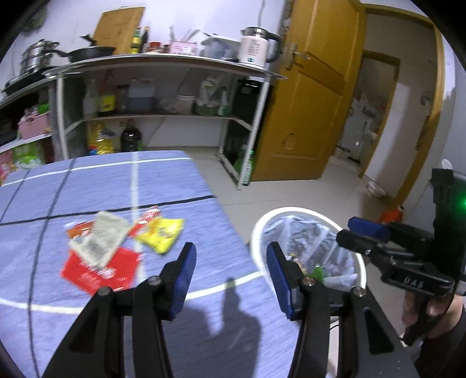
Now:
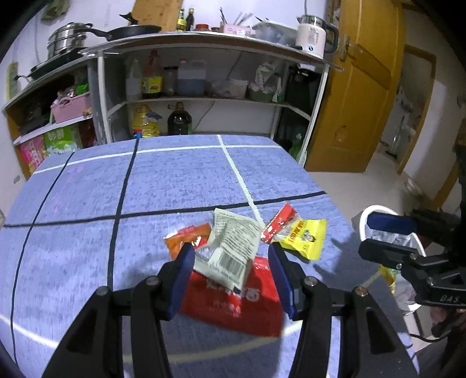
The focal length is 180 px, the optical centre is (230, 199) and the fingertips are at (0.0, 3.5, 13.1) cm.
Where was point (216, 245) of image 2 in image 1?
[88, 236]
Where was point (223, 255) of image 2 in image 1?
[89, 242]
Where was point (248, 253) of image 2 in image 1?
[110, 243]
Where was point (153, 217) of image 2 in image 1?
[67, 218]
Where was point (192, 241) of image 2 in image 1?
[81, 233]
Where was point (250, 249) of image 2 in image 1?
[113, 240]
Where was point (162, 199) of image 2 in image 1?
[75, 206]
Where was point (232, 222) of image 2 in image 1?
[103, 220]
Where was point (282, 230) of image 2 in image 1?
[144, 227]
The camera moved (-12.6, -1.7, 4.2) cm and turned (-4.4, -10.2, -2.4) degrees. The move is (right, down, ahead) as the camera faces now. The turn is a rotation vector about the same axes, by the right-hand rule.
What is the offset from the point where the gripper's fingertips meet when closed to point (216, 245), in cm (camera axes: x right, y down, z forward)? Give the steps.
In image 1: (88, 236)
Lens distortion: too large to triangulate
Depth by eye ≈ 14.6 cm
Right of the camera ≈ -1.2 cm
Down from the camera ≈ 3.9 cm
Offset = (right, down, depth) - fingertips = (-1.2, 3.9, 14.6) - (0.0, 3.5, 13.1) = (-1.2, 0.4, 1.5) cm
Between the fingers? maybe
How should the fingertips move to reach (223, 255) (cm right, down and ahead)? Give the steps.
In image 1: (89, 242)
Lens distortion: too large to triangulate
Depth by eye ≈ 14.2 cm
Right of the camera ≈ -0.6 cm
Down from the camera ≈ 4.6 cm
Offset = (right, down, depth) - fingertips = (-0.6, 4.6, 14.2) - (0.0, 3.5, 13.1) = (-0.6, 1.1, 1.1) cm
Between the fingers? maybe
